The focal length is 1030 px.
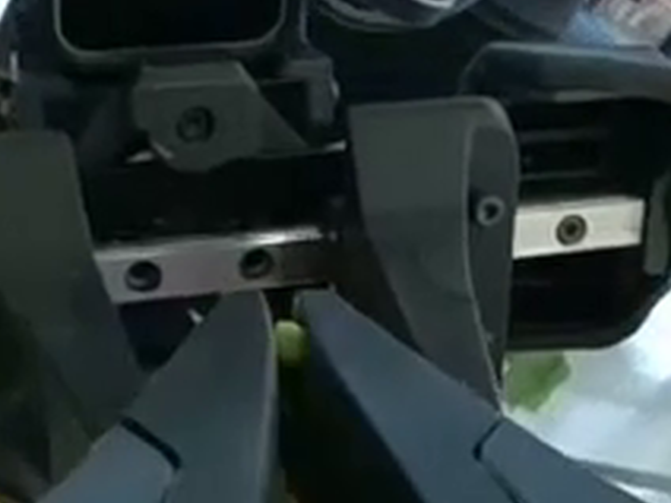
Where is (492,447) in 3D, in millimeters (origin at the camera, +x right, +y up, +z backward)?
(10, -13, -74)

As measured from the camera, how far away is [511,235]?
0.177m

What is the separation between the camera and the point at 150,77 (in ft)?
0.578

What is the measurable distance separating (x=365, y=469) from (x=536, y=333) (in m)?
0.143

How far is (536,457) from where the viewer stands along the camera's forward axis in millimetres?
73

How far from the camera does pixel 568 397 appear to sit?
2.855 m

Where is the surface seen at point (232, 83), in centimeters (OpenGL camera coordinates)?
(-1.8, 2.9, -17.6)

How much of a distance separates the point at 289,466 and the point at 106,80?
4.12 inches

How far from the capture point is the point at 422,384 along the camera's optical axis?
3.33 inches

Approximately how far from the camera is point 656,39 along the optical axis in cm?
400.3

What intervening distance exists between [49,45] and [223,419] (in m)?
0.122

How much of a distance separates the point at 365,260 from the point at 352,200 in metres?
0.011

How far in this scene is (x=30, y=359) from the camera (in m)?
0.133

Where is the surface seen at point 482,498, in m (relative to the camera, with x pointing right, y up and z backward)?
(0.009, -0.015, -0.067)

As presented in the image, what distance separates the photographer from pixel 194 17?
0.184m

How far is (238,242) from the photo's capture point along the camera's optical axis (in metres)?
0.178
